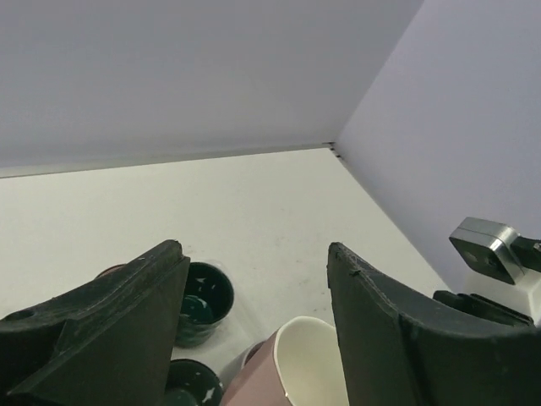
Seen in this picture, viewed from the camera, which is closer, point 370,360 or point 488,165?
point 370,360

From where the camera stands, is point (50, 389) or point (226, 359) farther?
point (226, 359)

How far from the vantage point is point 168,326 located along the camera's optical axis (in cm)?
12.4

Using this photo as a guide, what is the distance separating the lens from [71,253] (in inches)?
20.68

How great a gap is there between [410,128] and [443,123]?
0.080 meters

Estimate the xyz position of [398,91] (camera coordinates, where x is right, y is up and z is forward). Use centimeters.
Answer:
(31.0, 26.9, 88.9)

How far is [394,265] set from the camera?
776mm

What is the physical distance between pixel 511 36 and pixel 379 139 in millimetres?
343

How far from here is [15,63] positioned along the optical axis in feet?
1.604

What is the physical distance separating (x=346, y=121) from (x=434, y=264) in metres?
0.436

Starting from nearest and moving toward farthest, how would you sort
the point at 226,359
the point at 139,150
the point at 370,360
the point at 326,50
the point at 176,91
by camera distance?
the point at 370,360 → the point at 226,359 → the point at 176,91 → the point at 139,150 → the point at 326,50

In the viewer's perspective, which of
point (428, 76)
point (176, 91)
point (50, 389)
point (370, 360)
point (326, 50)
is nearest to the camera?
point (50, 389)

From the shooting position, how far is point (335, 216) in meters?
0.815

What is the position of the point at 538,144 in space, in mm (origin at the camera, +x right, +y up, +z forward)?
(501, 110, 681)

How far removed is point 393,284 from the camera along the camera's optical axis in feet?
0.317

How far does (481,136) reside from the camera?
2.481 feet

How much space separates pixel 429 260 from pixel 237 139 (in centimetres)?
53.9

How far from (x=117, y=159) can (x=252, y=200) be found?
0.271 meters

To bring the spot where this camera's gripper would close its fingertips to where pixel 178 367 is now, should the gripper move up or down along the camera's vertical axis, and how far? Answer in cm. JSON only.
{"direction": "down", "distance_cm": 16.4}

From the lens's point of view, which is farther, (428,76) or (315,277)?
(428,76)

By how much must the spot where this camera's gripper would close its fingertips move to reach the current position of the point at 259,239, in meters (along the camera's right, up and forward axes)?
(-0.015, -0.050, 0.534)

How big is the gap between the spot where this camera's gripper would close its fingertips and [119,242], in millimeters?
480

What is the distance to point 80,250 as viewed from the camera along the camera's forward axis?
0.534 metres

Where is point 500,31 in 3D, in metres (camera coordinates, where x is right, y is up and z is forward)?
(0.444, 0.330, 0.705)

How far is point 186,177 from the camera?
72.3cm

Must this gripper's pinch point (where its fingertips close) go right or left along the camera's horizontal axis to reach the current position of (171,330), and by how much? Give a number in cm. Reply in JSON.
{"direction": "left", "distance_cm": 2.9}

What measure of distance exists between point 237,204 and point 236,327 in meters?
0.258
